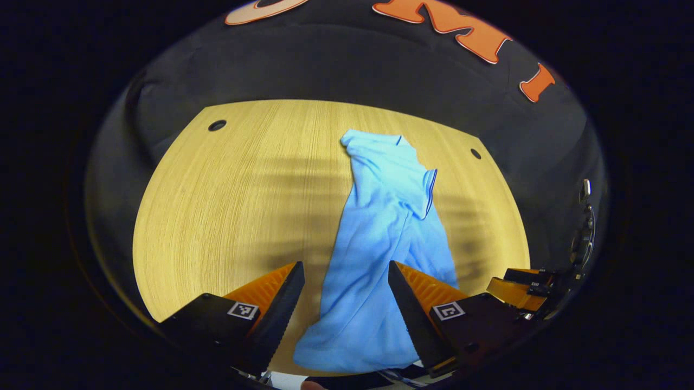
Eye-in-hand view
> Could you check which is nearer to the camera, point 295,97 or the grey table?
I can't answer that: there isn't a grey table in the photo.
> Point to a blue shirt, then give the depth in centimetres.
379,238, 26.0 cm
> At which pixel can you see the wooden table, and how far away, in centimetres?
227,206, 25.8 cm
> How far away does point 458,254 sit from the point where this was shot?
About 25.6 cm.
